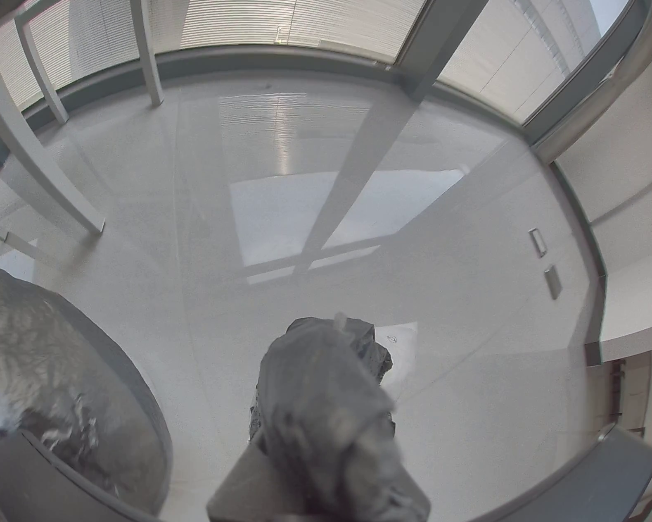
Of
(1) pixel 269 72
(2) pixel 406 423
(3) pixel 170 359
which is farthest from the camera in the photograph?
(1) pixel 269 72

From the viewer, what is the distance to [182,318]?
0.812 feet

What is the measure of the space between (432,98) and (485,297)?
86.8cm

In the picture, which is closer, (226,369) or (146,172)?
(226,369)

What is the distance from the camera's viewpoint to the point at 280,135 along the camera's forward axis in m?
0.412

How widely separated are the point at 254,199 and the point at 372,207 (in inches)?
8.66

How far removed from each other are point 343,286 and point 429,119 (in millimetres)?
725

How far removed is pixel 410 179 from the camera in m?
0.469

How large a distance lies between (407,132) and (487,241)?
381mm

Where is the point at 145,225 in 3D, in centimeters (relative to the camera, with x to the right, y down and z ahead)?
(-29.0, -5.8, 27.2)

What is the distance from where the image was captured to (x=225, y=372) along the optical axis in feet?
0.800

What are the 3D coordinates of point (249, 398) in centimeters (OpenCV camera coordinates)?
(-10.1, 18.3, 24.2)

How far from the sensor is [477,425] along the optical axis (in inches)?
11.75

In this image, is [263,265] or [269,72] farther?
[269,72]

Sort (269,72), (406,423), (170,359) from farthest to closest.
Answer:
(269,72) → (406,423) → (170,359)

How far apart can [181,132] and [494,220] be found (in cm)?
82.8

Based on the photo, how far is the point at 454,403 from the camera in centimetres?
30.4

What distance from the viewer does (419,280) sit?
0.371m

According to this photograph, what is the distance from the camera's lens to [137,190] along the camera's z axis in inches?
11.24

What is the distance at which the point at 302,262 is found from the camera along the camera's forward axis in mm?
324

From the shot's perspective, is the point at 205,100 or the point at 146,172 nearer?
the point at 146,172

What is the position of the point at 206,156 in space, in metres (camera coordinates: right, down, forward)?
(-0.227, -0.203, 0.347)

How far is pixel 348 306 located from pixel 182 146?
0.438 metres
